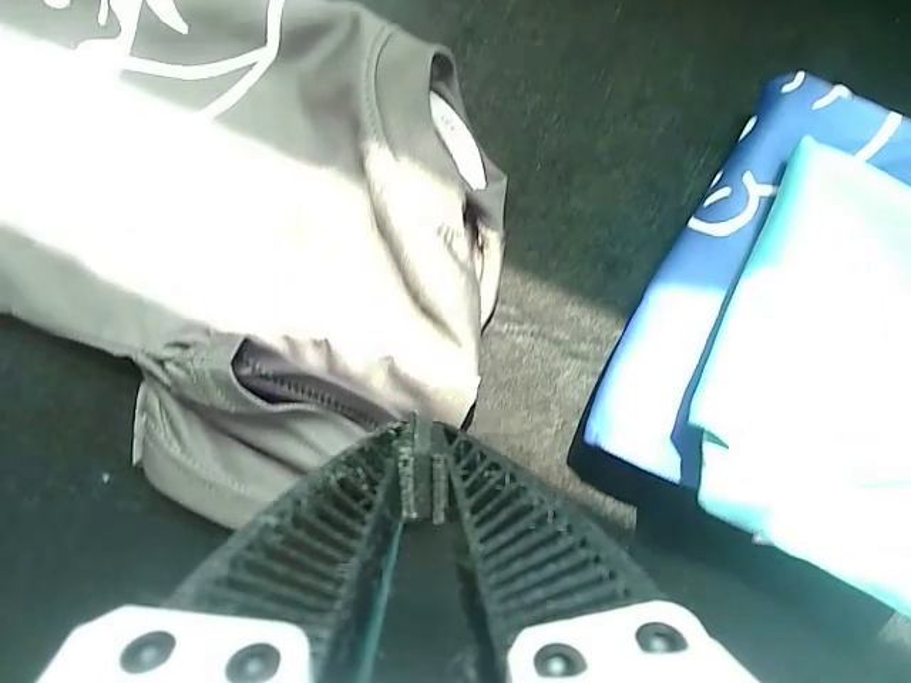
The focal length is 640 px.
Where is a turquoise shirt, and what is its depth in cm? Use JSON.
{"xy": [812, 356], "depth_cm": 22.1}
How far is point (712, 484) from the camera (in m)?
0.222
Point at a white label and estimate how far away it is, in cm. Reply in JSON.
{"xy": [456, 135], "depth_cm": 27.4}
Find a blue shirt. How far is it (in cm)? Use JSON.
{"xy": [655, 356], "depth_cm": 24.5}
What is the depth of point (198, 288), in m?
0.273
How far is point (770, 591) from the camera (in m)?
0.306
